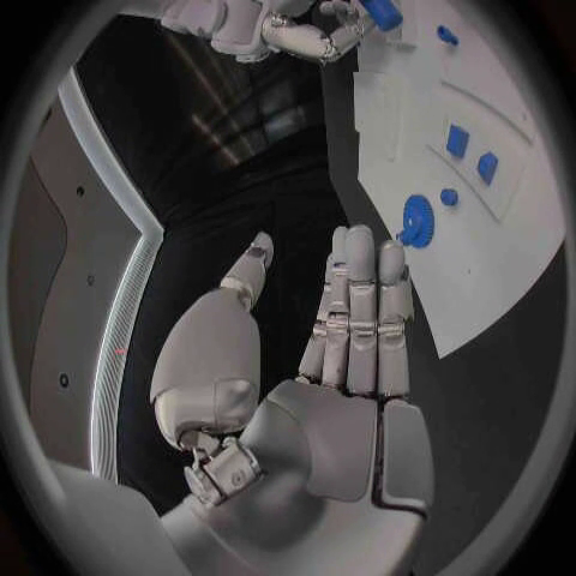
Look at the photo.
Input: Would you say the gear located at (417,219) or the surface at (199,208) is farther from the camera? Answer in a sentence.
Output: Seen from the camera, of the gear located at (417,219) and the surface at (199,208) the further one is the surface at (199,208).
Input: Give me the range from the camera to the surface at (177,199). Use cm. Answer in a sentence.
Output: Relative to the camera, the surface at (177,199) sits at a depth of 121.2 cm.
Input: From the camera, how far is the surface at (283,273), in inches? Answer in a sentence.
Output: From the viewpoint of this photo, the surface at (283,273) is 31.6 in away.
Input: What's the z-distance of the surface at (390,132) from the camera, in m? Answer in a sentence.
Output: The distance between the lens and the surface at (390,132) is 0.174 m.
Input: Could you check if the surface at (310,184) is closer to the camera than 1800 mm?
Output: yes
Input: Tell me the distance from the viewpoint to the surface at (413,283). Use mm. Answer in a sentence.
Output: In camera coordinates, the surface at (413,283) has a depth of 217 mm.
